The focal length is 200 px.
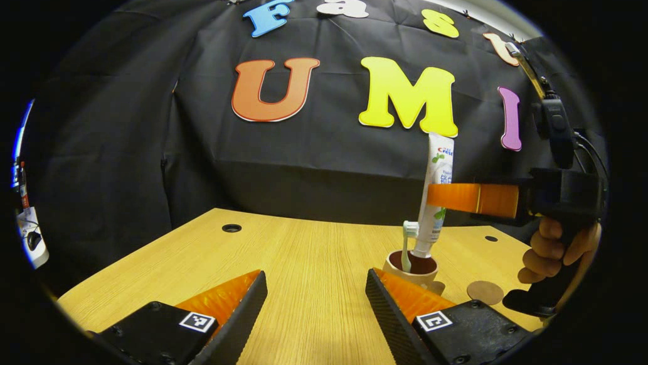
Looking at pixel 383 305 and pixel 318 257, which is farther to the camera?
pixel 318 257

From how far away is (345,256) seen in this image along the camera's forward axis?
402 millimetres

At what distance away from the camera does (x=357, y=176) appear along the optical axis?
0.61 m

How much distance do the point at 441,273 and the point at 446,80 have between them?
74.9 cm

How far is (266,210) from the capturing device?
0.63m

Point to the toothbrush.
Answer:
[405, 247]

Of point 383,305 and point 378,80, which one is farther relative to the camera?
point 378,80

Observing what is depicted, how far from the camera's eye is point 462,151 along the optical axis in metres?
0.59

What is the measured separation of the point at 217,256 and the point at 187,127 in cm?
54.3

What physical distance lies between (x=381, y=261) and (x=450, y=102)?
66.1 cm

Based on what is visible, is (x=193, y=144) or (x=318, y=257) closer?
(x=318, y=257)

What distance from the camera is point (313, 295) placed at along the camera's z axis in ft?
0.86

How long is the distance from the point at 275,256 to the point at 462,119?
31.14 inches

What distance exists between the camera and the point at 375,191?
615 millimetres

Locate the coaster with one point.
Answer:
[484,291]

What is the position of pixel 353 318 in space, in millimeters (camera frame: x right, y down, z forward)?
(42, 209, 213)

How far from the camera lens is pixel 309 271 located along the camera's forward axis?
32.9 centimetres

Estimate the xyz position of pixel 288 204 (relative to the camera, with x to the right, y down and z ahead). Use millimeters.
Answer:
(-114, 79, 628)

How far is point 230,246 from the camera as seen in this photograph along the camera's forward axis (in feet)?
1.23
